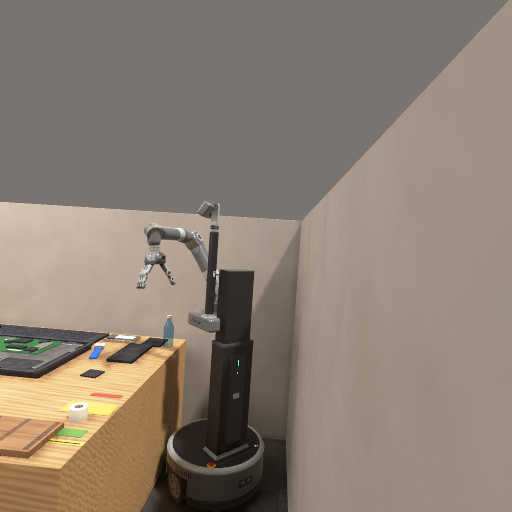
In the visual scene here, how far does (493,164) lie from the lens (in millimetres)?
259

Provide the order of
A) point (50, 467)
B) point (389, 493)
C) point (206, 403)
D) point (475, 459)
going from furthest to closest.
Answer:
1. point (206, 403)
2. point (50, 467)
3. point (389, 493)
4. point (475, 459)

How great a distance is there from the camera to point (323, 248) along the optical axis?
4.026 ft

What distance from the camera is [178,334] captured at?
9.124ft

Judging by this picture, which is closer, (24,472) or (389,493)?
(389,493)

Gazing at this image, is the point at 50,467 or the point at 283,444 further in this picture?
the point at 283,444

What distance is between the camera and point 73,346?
2263 millimetres

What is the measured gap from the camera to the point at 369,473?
20.06 inches

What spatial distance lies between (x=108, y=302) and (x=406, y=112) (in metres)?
2.774

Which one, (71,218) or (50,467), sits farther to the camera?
(71,218)

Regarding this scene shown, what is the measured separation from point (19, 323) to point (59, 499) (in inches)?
84.25

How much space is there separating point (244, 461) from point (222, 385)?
0.456 metres

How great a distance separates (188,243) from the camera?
7.386ft

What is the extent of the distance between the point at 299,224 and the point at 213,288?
0.977 m

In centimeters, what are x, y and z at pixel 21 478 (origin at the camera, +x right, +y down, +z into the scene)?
(-76.7, 72.7, 116.1)

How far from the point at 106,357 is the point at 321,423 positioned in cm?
165.0

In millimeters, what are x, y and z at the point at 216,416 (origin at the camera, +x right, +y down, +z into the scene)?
(-227, 922, 2041)

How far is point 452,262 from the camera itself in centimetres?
30.9

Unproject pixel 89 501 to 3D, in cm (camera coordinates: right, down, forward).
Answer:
(-63.9, 94.2, 136.3)

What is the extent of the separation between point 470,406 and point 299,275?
221.7 cm

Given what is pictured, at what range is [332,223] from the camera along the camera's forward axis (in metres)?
1.053

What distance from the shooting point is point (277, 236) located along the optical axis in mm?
2703

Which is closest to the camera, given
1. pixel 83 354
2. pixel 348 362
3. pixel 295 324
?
pixel 348 362
